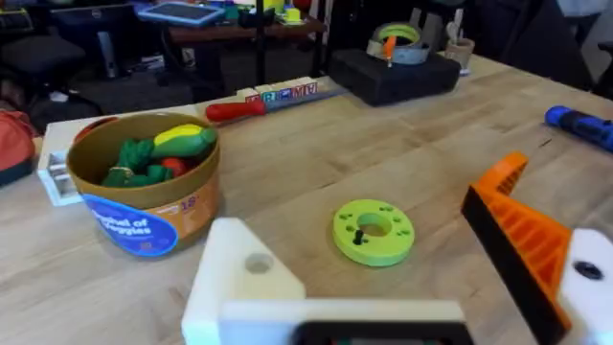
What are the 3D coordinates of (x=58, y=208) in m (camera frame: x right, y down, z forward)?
(-0.282, 0.037, 0.402)

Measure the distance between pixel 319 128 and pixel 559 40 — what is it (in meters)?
1.724

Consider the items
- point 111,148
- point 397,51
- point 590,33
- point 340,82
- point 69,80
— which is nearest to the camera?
point 111,148

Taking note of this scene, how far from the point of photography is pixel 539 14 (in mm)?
1617

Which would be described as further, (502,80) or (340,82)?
(502,80)

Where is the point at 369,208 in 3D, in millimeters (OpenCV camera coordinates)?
(76, 37, 404)

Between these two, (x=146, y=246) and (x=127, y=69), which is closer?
(x=146, y=246)

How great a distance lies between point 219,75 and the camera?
5.188ft

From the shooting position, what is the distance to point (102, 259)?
0.349 metres

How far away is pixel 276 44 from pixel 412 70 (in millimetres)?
3023

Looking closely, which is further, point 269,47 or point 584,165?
point 269,47

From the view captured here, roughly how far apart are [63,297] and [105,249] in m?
0.058

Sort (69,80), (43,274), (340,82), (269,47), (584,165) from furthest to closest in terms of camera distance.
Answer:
1. (269,47)
2. (69,80)
3. (340,82)
4. (584,165)
5. (43,274)

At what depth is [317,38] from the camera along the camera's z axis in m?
2.686

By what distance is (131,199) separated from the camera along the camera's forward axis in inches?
11.53

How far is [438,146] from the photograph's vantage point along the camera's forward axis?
22.35 inches

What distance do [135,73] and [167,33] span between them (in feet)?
5.835

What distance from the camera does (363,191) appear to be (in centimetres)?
46.1

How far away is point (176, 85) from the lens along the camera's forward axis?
2720 mm

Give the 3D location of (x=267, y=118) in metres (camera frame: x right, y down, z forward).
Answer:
(-0.063, -0.101, 0.609)

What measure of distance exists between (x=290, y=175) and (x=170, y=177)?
0.572ft

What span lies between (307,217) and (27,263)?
28.7cm

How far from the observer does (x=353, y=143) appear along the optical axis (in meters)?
0.557
